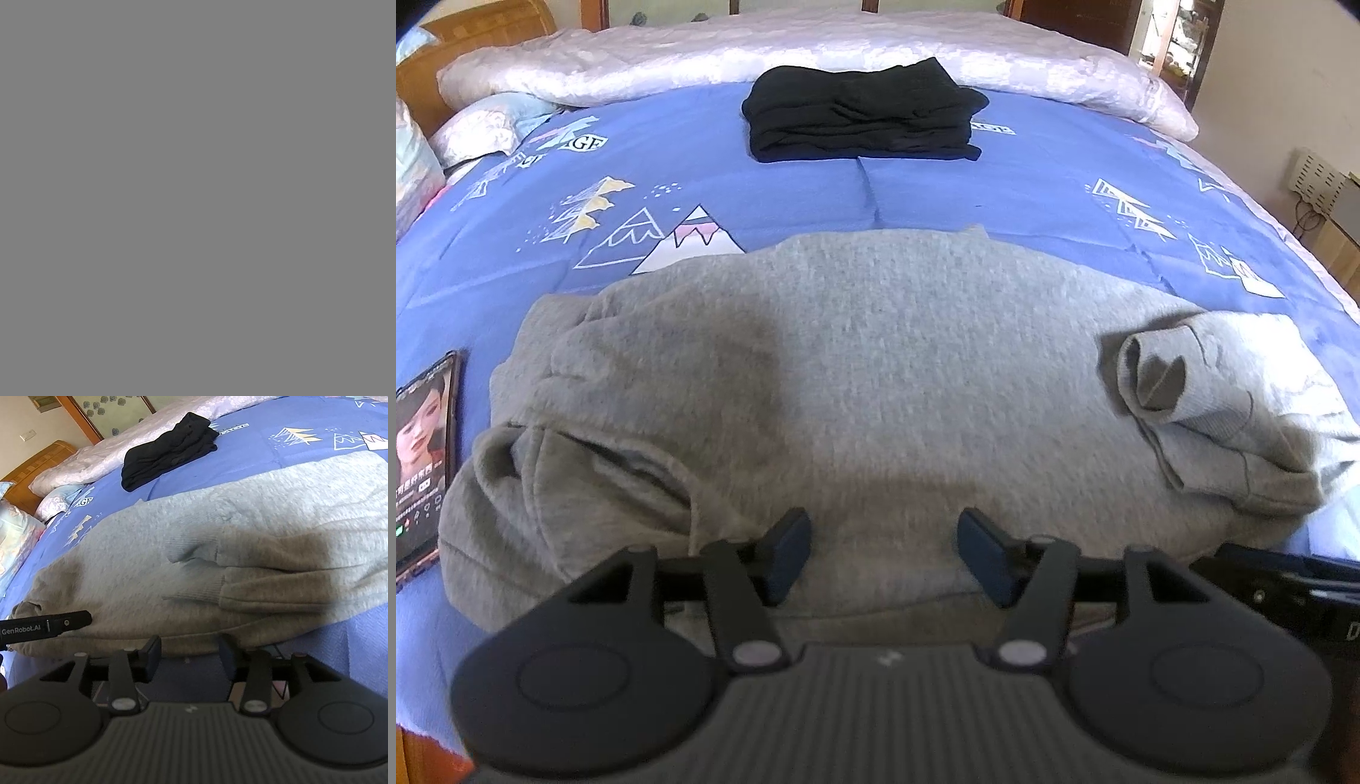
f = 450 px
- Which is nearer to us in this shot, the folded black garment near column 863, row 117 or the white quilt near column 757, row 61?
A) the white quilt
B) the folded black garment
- B)
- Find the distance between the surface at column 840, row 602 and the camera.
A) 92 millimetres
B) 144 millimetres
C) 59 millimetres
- B)
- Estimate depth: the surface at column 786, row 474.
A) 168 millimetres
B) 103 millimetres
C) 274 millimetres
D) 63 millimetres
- A)
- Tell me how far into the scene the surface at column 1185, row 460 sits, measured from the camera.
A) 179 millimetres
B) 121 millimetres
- A)
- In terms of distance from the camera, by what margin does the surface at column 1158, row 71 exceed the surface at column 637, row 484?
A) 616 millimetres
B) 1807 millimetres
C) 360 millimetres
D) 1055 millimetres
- B)
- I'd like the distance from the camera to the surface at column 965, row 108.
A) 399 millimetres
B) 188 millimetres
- A)
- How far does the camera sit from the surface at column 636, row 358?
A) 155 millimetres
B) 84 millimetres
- A)
